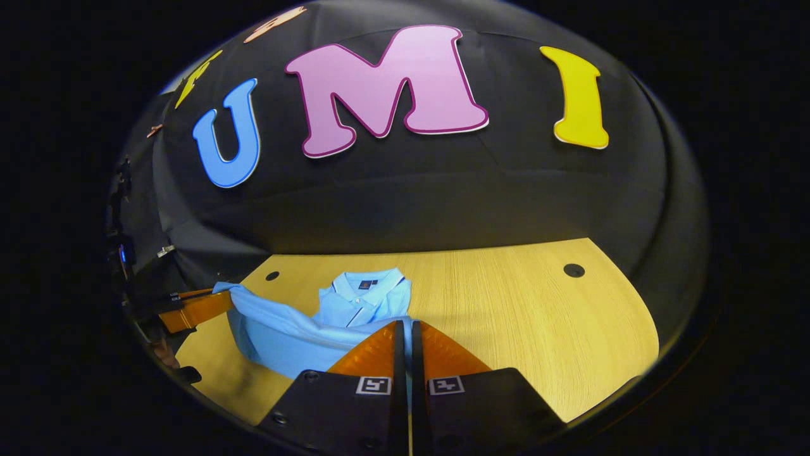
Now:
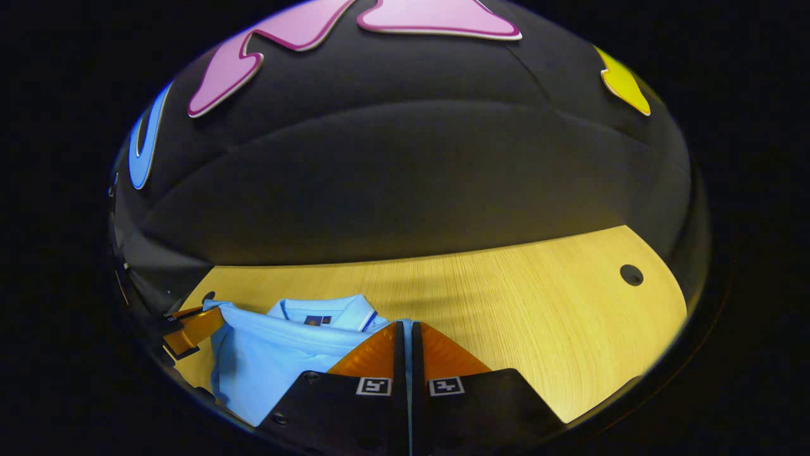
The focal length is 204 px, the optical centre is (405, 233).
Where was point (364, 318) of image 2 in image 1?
[396, 281]
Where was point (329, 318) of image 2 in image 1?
[376, 281]
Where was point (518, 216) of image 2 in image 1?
[487, 228]
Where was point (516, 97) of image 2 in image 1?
[479, 168]
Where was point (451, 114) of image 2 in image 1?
[446, 179]
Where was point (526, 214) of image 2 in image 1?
[492, 227]
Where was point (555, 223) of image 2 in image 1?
[514, 233]
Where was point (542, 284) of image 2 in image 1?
[499, 267]
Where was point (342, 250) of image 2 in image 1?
[387, 243]
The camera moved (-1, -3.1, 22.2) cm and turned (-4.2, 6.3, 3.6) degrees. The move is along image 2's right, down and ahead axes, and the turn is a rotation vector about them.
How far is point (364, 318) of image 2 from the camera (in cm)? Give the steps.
Match in image 1: (396, 281)
Lens distortion: too large to triangulate
Depth by eye ≈ 22.7 cm
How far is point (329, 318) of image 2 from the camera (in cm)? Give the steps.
Match in image 1: (376, 281)
Lens distortion: too large to triangulate
Depth by eye ≈ 24.1 cm
